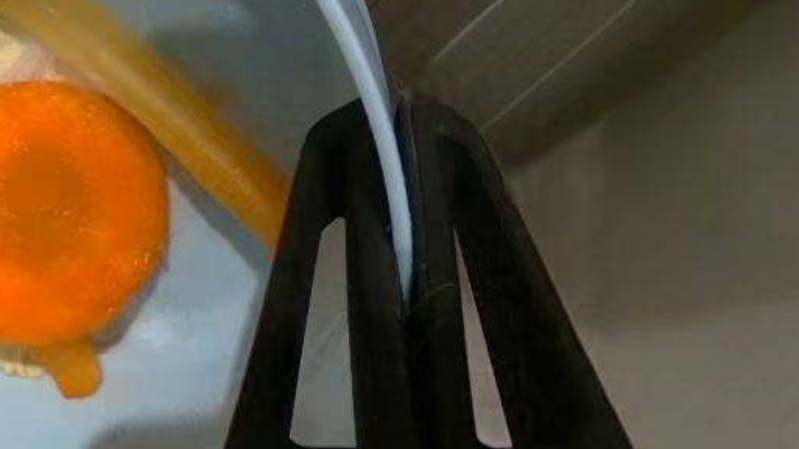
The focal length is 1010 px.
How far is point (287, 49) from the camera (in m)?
0.155
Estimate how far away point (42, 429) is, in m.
0.179
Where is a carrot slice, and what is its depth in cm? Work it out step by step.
Position in the image: (31, 176)
Opposite edges: (28, 81), (28, 346)
Apparent size = 346 − 81 = 265 px
Actual size ≈ 4.4 cm
Distance = focal length × actual size / apparent size = 1010 × 4.4 / 265 = 16.8 cm
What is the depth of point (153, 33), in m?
0.164
